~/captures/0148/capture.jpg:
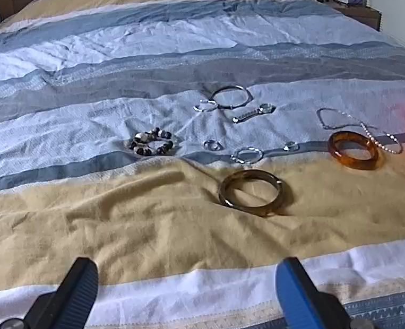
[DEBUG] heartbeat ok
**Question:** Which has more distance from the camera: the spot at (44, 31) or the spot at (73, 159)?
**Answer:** the spot at (44, 31)

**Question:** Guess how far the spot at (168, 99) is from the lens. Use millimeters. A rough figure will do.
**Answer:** I'd estimate 557 mm.

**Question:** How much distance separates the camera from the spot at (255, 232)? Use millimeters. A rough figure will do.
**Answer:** The spot at (255, 232) sits about 322 mm away.

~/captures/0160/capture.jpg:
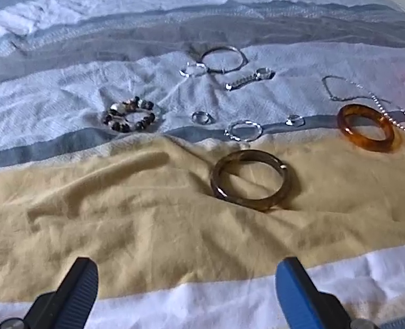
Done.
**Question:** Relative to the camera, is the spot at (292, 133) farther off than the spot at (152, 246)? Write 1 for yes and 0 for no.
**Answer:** 1

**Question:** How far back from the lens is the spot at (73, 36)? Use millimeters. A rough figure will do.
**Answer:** Close to 569 mm.

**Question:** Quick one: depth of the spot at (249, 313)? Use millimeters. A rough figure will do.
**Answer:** 213 mm, roughly.

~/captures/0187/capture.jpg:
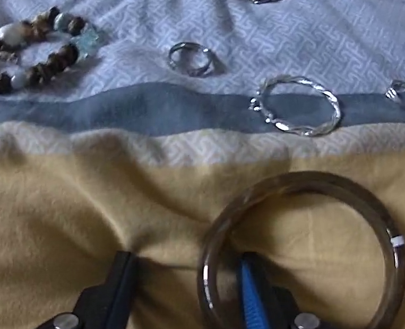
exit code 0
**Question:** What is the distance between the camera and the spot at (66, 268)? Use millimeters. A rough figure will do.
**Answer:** It's roughly 92 mm from the lens.

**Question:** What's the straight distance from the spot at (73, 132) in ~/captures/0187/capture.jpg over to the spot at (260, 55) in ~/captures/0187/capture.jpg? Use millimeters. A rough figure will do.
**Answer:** Somewhere around 93 mm.

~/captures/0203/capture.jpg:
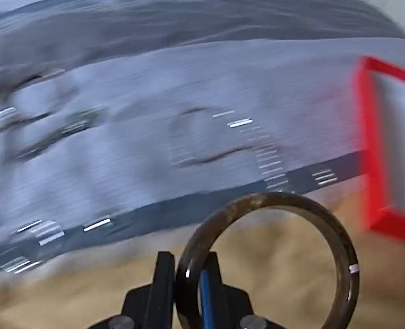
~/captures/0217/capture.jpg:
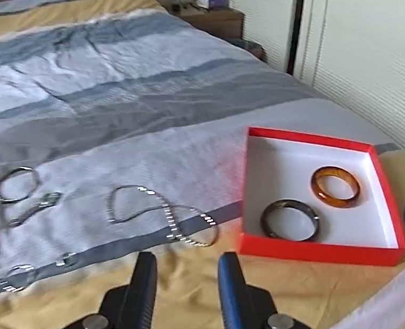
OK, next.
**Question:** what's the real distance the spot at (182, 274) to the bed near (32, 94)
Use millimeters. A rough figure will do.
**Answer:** Roughly 565 mm.

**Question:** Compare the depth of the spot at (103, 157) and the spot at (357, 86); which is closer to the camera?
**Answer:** Pretty sure it's the spot at (103, 157).

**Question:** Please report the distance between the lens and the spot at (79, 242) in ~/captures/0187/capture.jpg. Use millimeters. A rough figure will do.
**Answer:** About 97 mm from the camera.

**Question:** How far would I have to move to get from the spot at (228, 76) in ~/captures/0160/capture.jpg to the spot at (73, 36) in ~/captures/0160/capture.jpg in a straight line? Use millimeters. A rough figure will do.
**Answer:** My estimate is 341 mm.

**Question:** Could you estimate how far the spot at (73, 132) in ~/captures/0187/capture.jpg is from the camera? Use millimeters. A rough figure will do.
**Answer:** The camera is 116 mm from the spot at (73, 132) in ~/captures/0187/capture.jpg.

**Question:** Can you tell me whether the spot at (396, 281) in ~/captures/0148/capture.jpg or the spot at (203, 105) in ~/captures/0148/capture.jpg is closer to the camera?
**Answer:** It looks like the spot at (396, 281) in ~/captures/0148/capture.jpg is nearer.

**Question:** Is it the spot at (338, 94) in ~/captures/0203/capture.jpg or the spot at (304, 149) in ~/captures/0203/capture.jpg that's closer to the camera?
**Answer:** That's the spot at (304, 149) in ~/captures/0203/capture.jpg.

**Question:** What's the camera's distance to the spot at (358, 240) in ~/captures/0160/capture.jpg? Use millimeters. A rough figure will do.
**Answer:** The depth is 258 mm.

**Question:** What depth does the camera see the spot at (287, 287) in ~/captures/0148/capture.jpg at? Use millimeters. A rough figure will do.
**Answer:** It's roughly 109 mm from the lens.

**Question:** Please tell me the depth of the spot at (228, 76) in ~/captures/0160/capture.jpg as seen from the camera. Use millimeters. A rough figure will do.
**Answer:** Roughly 441 mm.

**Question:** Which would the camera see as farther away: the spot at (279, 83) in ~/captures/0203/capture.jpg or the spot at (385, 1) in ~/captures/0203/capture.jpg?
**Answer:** The spot at (385, 1) in ~/captures/0203/capture.jpg is deeper.

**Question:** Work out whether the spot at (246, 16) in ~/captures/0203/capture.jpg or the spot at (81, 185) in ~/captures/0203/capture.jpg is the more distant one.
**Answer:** The spot at (246, 16) in ~/captures/0203/capture.jpg sits farther back.

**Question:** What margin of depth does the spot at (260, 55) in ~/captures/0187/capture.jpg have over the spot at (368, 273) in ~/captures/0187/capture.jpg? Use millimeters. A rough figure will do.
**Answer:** By about 50 mm.

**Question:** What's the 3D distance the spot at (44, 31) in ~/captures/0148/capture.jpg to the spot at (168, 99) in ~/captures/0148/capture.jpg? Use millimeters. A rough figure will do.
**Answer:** Looks like 940 mm.

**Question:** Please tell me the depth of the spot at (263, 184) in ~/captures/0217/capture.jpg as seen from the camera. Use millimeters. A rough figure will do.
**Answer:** Approximately 444 mm.

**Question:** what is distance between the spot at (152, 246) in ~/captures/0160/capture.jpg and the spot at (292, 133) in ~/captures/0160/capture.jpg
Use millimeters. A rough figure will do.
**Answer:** Best guess: 201 mm.

